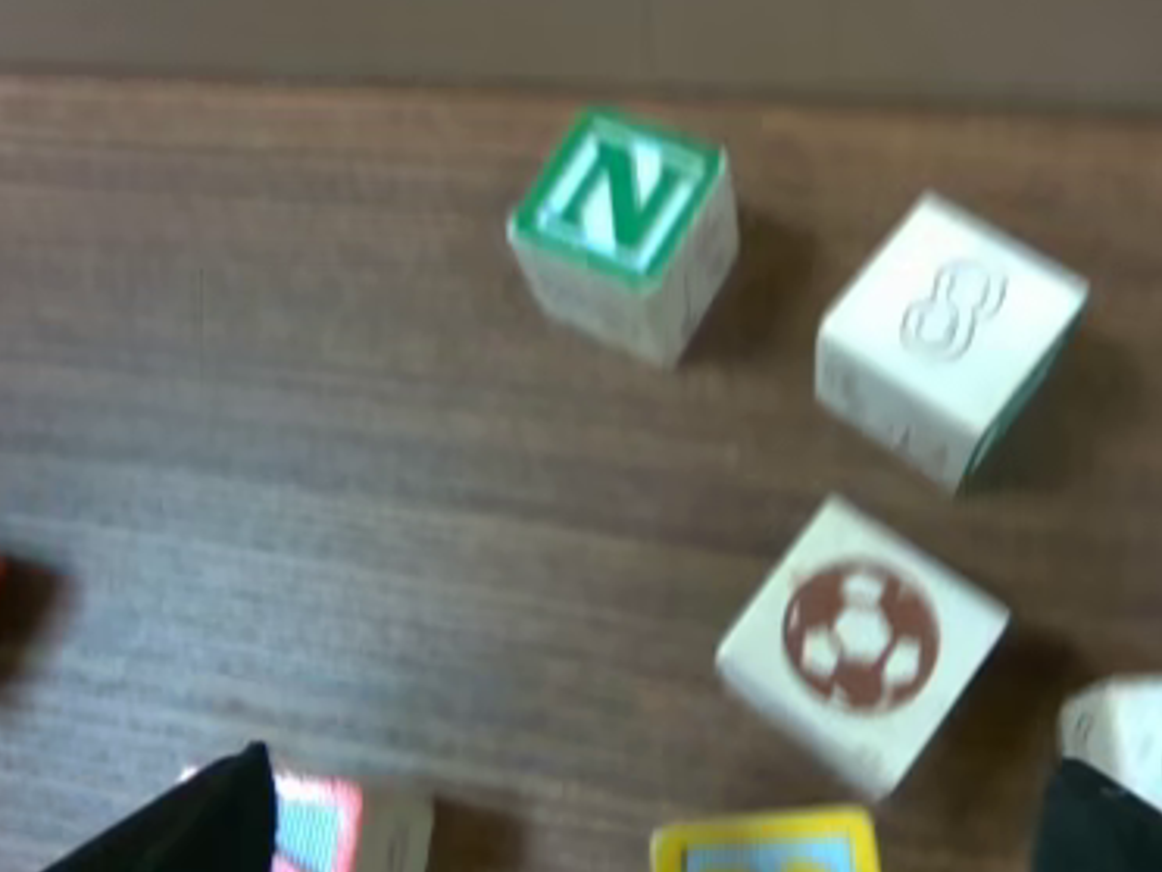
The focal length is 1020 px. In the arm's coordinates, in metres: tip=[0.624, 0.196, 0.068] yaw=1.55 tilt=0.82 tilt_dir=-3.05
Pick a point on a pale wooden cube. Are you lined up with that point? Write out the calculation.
Pale wooden cube: pixel (866, 629)
Where the gripper would land if it went straight down: (688, 820)
Error right in the picture ~ 0.024 m
Error up in the picture ~ 0.026 m
Picture right, in the arm's axes = (cos(yaw), sin(yaw)) = (cos(1.55), sin(1.55)) = (0.021, 1.000)
Picture up, in the arm's axes = (-sin(yaw), cos(yaw)) = (-1.000, 0.021)
Move = error right * picture right + error up * picture up = 0.024 * (0.021, 1.000) + 0.026 * (-1.000, 0.021) = (-0.025, 0.025) m
Goal = tip + move = (0.624, 0.196) + (-0.025, 0.025) = (0.599, 0.221) m
Length of the move = sqrt((-0.025)**2 + 0.025**2) = 0.035 m
Lined up (within 0.02 m)? 0.035 >= 0.02, so no
